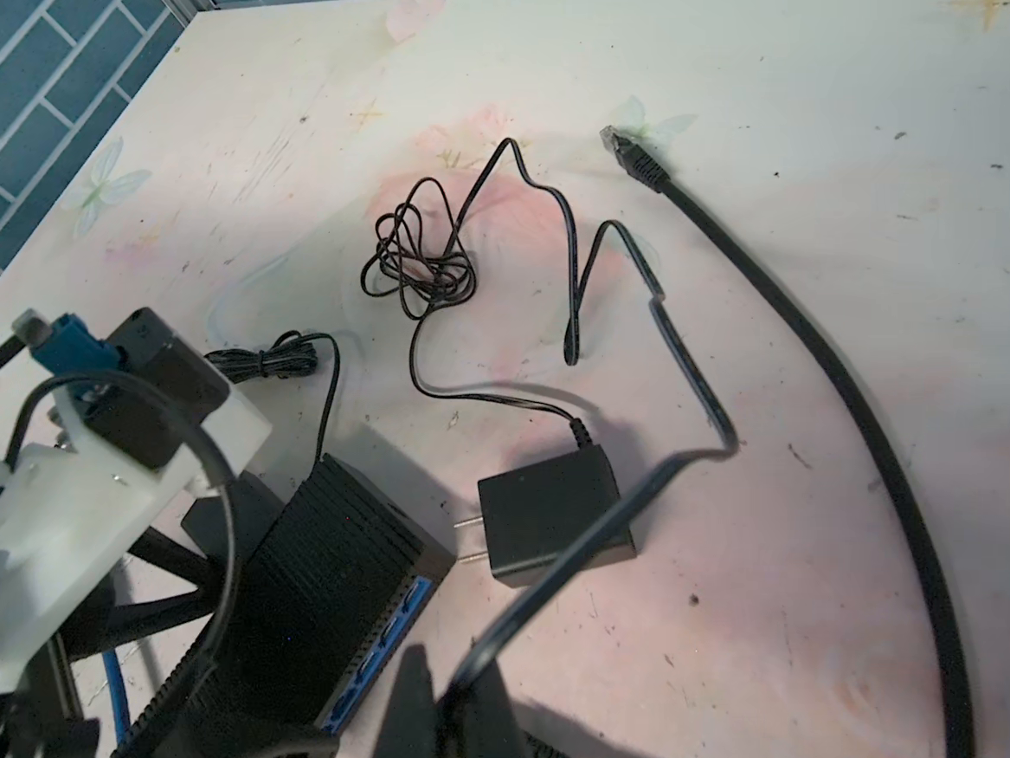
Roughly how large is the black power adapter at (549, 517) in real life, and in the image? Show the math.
True size ~ 5.0 cm
Endpoints: (485, 539), (619, 494)
Size in the image = sqrt((619 - 485)**2 + (539 - 494)**2) = 141 px
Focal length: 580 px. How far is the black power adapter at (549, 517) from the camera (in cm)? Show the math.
Distance = focal length * true size / size in the image = 580 * 5.0 / 141 = 20.6 cm
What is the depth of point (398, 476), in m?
0.270
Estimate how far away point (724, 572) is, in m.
0.201
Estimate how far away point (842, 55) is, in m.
0.274
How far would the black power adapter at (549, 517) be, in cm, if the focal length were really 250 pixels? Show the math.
Distance = focal length * true size / size in the image = 250 * 5.0 / 141 = 8.9 cm
